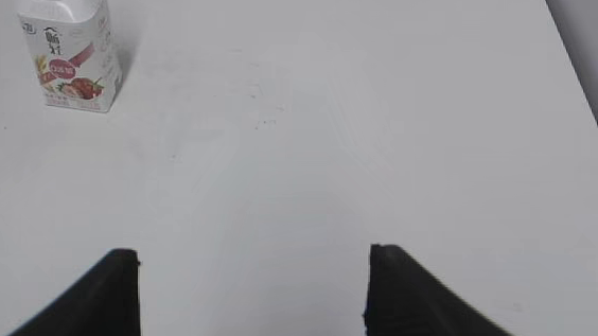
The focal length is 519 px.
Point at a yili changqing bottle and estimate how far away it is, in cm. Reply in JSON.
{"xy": [71, 43], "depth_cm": 38.9}
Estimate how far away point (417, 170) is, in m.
0.45
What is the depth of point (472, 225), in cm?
41.7
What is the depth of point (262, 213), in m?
0.41
